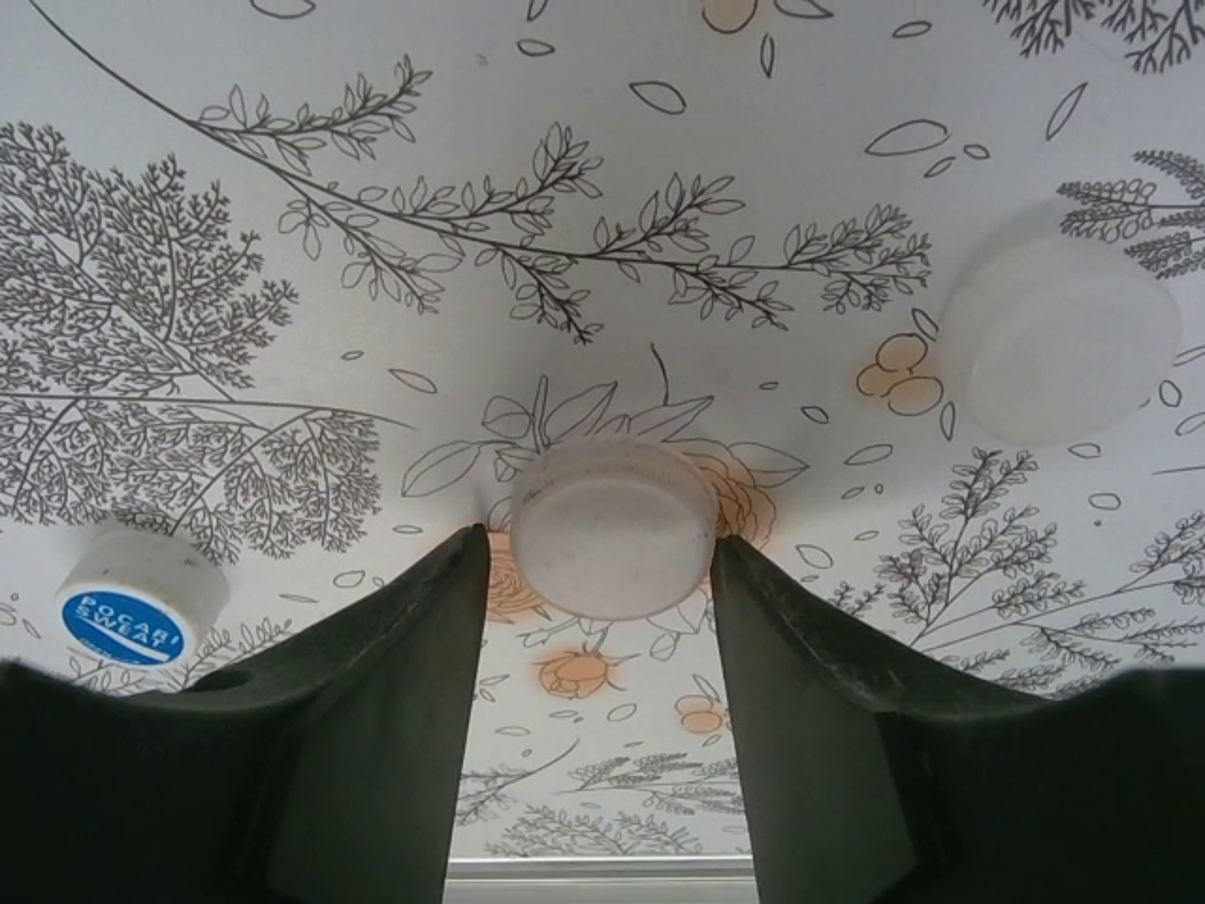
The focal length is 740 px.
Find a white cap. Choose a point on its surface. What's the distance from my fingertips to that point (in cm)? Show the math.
Where the fingertips would meet: at (597, 544), depth ≈ 14.9 cm
White cap: at (612, 530), depth ≈ 13.6 cm
Forward = object depth − fingertip depth = 13.6 − 14.9 = -1.3 cm
Right of the fingertips ≈ 0.3 cm
Down from the fingertips ≈ -0.4 cm
Total distance = √(forward² + right² + down²) = √((-1.3)² + 0.3² + (-0.4)²) = 1.4 cm
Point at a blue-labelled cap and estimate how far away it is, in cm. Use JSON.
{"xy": [142, 603], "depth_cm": 15.0}
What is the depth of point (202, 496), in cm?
15.0
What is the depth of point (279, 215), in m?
0.114
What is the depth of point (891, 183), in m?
0.109
